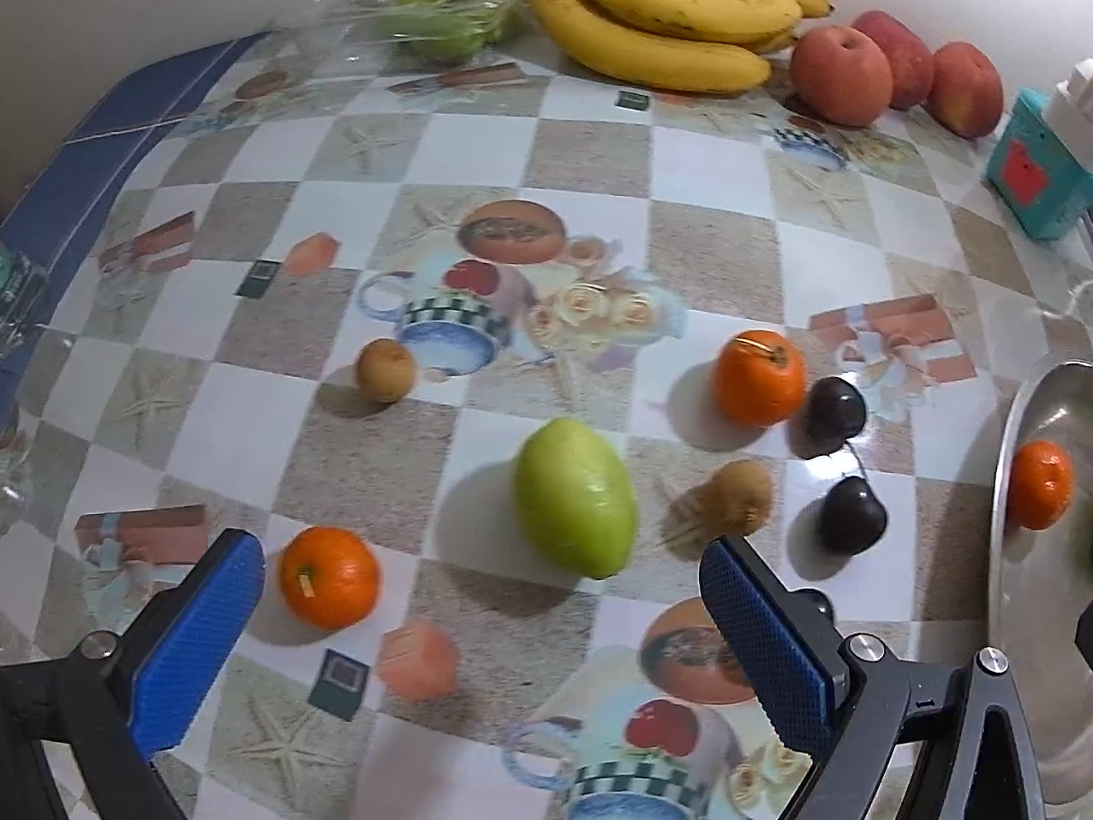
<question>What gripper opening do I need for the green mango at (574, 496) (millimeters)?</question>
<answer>Probably around 37mm.</answer>
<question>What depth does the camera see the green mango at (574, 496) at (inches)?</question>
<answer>5.9in, roughly.</answer>
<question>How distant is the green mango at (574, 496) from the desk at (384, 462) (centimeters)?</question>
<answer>Roughly 8.2cm.</answer>
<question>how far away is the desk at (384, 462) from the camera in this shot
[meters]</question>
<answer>I'd say 0.201m.</answer>
